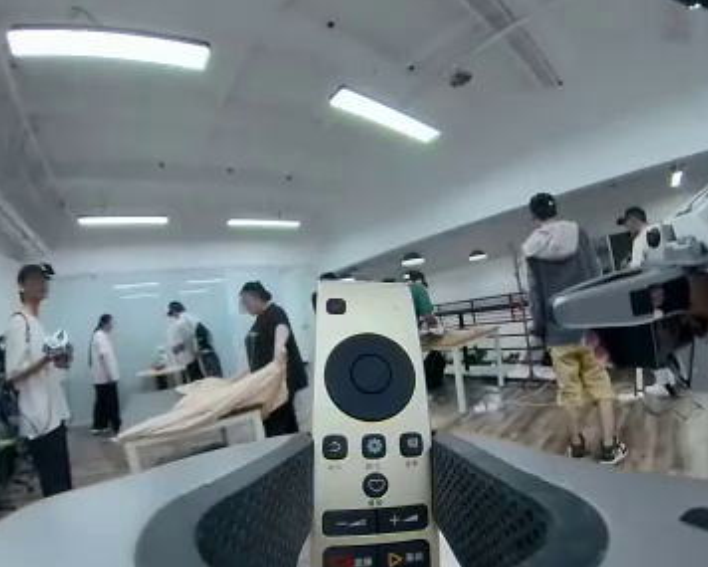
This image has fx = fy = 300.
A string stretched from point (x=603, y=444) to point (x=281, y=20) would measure 4.05 m.
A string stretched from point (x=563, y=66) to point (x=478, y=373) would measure 3.90 m.
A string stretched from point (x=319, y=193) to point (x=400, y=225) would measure 2.11 m.
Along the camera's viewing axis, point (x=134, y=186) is 4.03 m out.
